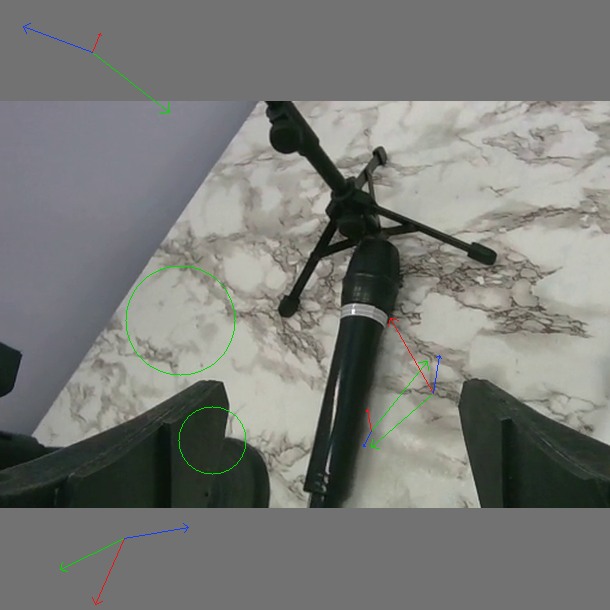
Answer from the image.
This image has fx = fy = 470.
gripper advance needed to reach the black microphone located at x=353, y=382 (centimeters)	10.9
